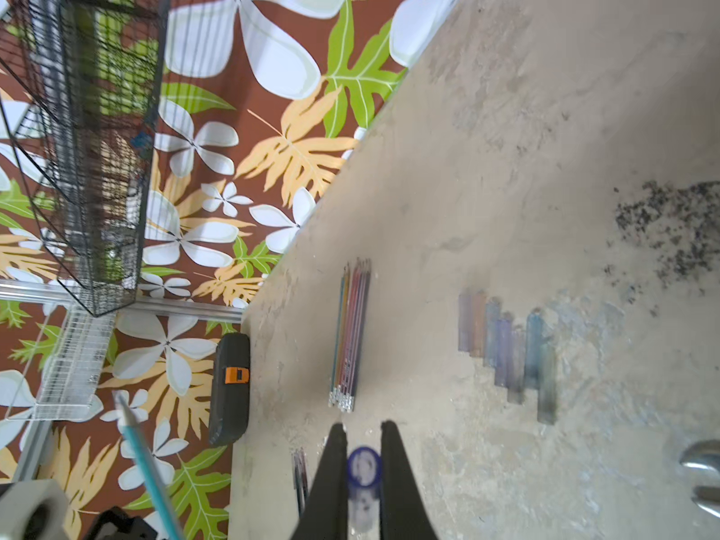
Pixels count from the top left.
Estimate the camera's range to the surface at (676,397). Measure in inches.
Approx. 6.2 inches
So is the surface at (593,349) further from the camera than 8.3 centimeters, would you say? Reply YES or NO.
YES
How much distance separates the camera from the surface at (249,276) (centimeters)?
Approx. 87.4 centimeters
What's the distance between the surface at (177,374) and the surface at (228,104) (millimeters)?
Approx. 737 millimeters
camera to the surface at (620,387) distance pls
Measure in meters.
Approx. 0.176 meters
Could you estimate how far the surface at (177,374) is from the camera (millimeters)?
Approx. 872 millimeters
